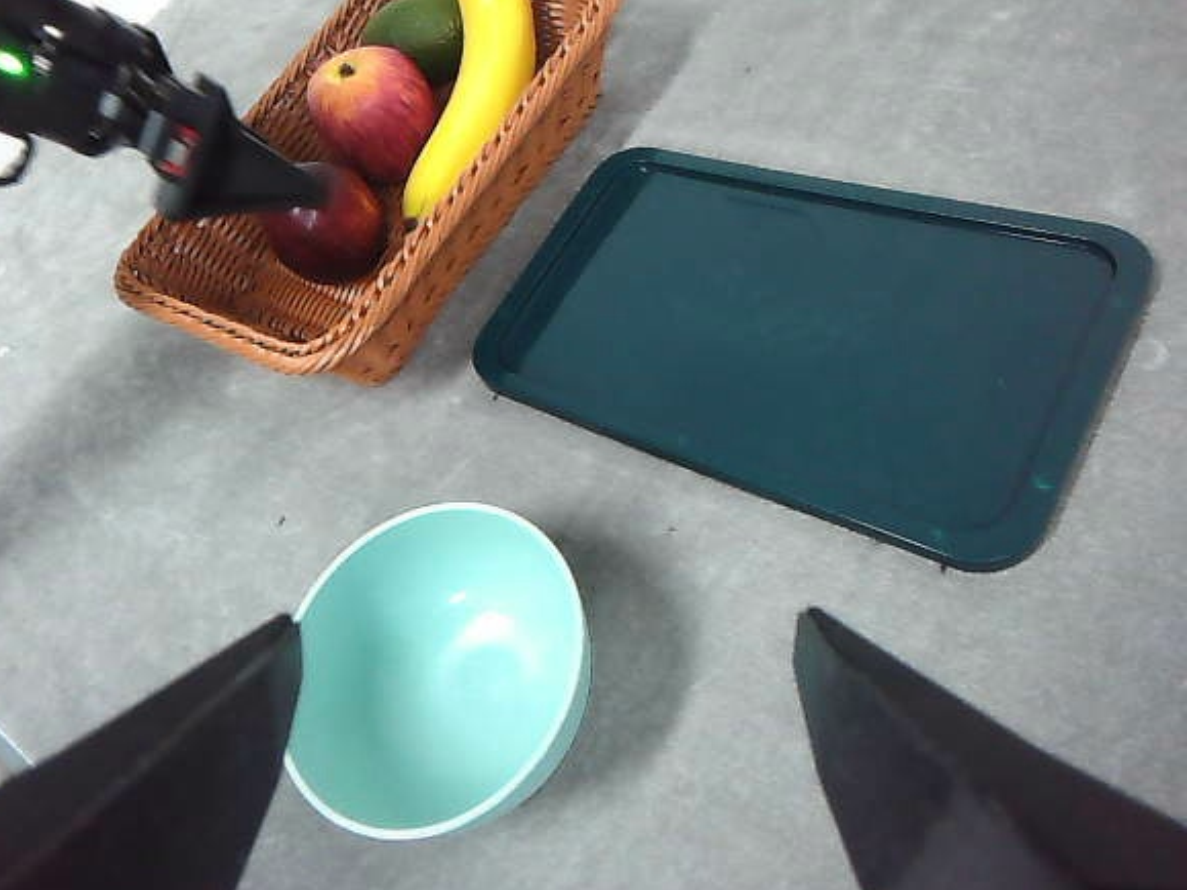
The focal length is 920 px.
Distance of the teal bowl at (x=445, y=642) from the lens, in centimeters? 38.3cm
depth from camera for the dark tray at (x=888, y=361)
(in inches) 15.2in
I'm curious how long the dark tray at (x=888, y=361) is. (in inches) 10.5in
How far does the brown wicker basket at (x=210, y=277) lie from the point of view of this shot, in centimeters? 55.0cm
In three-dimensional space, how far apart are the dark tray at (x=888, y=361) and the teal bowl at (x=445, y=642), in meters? 0.218m
